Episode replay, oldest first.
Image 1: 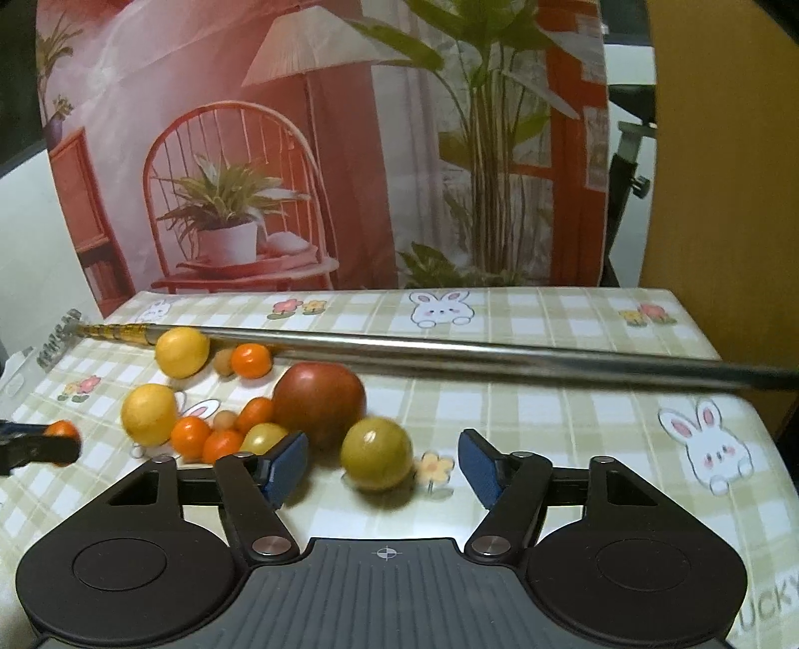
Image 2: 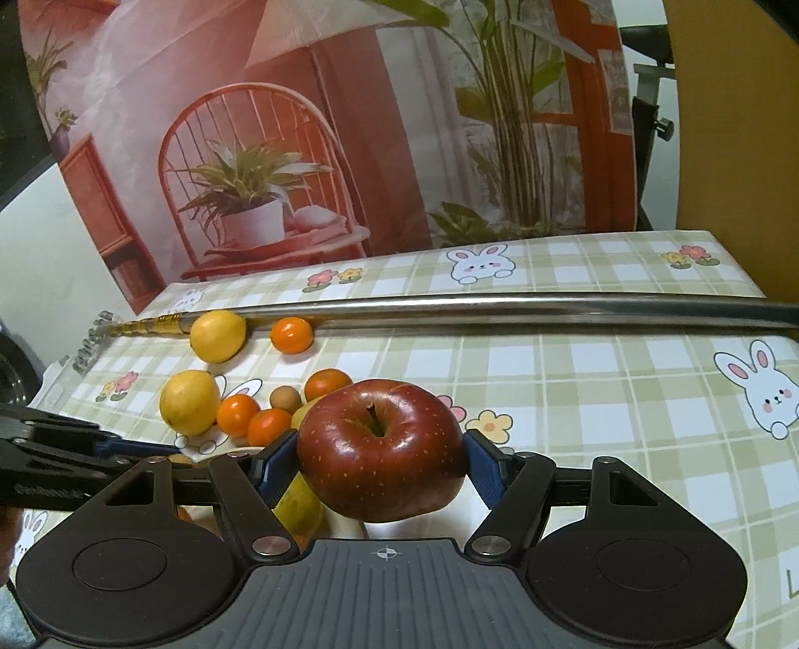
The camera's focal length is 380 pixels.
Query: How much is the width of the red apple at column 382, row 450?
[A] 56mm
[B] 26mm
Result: A
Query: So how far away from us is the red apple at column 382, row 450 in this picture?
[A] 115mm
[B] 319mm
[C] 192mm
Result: A
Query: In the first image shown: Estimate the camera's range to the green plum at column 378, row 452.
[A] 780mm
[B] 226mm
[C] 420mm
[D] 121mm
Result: B
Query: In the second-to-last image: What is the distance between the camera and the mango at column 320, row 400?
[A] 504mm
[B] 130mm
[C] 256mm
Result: C
